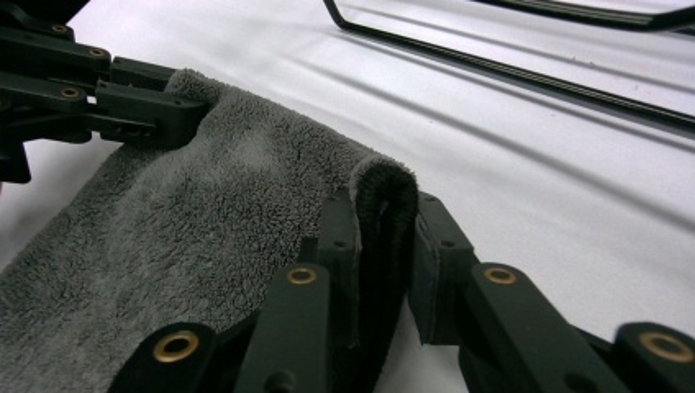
The surface at (317, 82) sits 16.3 cm from the camera.
The surface at (187, 95) sits 15.4 cm from the camera.
The distance of the surface at (264, 131) from the surface at (436, 110) is about 6.4 cm.
Subtracting the depth of the surface at (559, 187) from that of the surface at (264, 131) gives 2.6 cm.
The surface at (674, 40) lies at roughly 11.1 cm from the camera.
